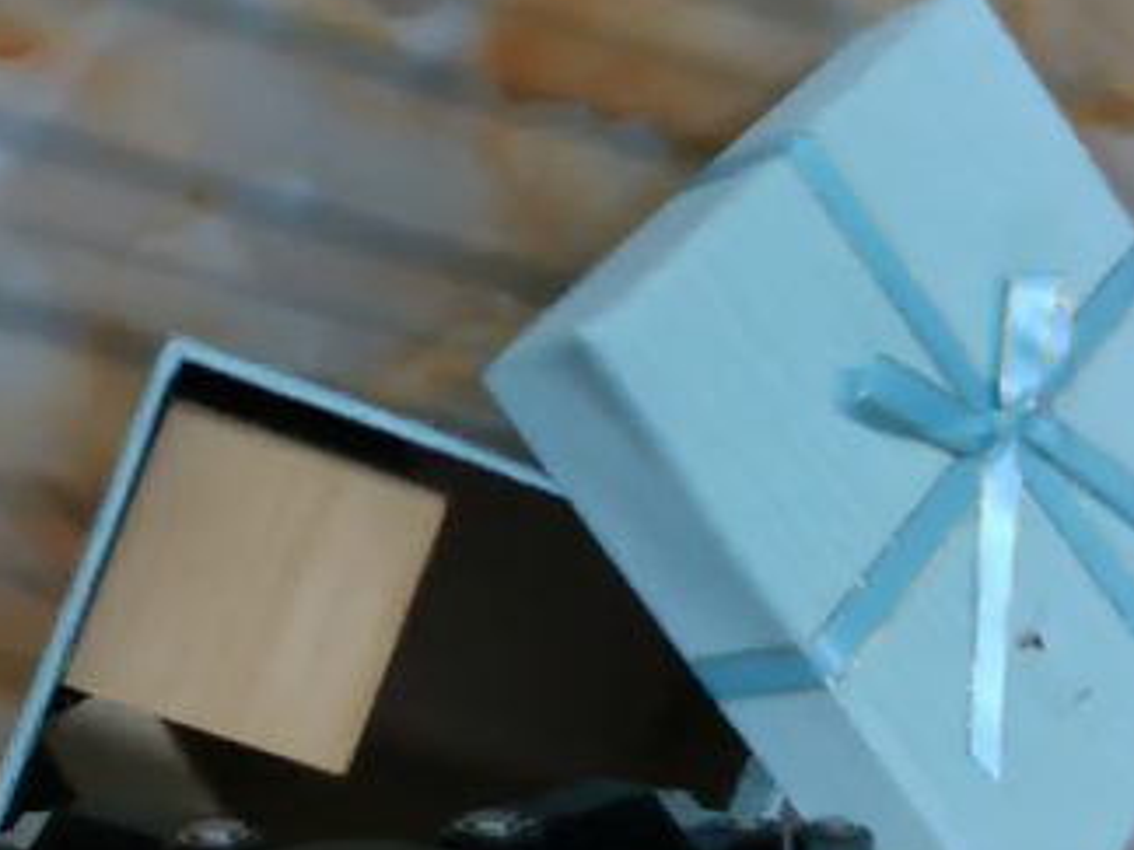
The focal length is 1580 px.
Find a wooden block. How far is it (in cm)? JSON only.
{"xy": [253, 599], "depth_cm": 30.6}
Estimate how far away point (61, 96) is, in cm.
35.7
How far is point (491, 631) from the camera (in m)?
0.372
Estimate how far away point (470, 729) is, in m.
0.373
